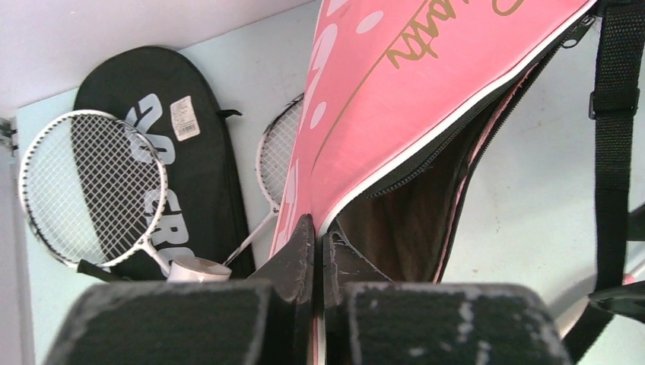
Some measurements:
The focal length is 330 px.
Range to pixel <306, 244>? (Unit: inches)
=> It's roughly 4.2 in from the lens.
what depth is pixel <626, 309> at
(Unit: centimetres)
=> Roughly 24.6 cm from the viewpoint.
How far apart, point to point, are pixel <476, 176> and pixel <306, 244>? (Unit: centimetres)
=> Looks like 37.7 cm.
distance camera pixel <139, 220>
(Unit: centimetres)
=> Estimated at 44.3 cm.
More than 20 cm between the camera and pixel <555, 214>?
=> yep
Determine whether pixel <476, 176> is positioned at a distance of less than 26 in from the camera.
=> yep
